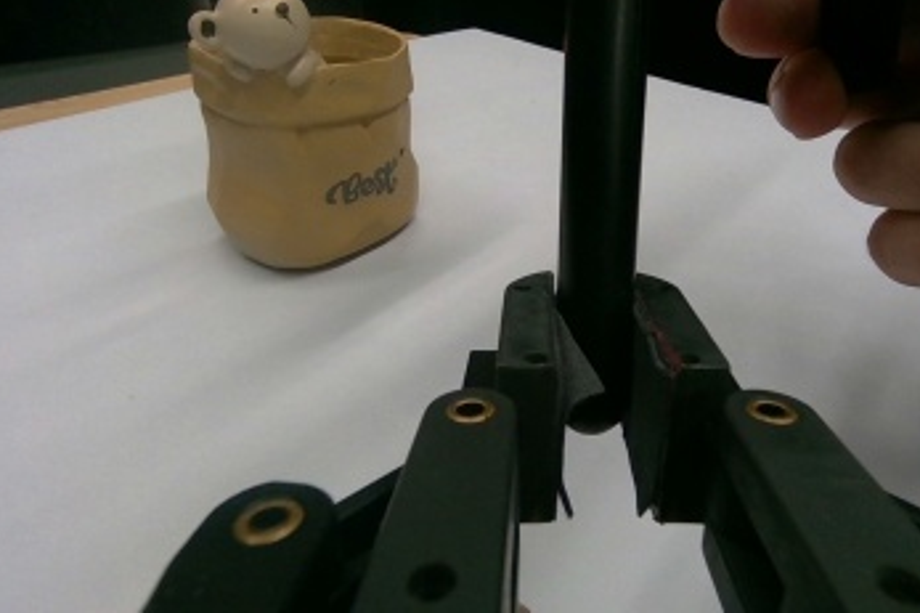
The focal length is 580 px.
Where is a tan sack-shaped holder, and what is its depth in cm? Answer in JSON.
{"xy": [314, 165], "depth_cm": 20.2}
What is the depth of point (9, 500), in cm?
14.4
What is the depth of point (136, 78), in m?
1.451
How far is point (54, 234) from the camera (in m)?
0.236
